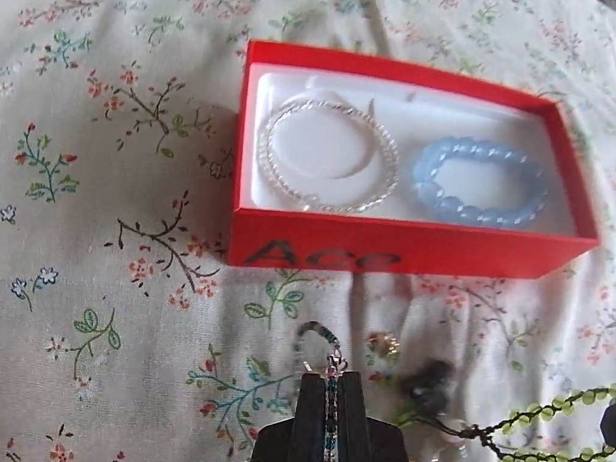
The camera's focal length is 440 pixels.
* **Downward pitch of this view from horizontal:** 61°
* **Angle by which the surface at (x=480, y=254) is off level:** 89°
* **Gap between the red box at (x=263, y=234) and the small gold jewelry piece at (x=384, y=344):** 29 millimeters
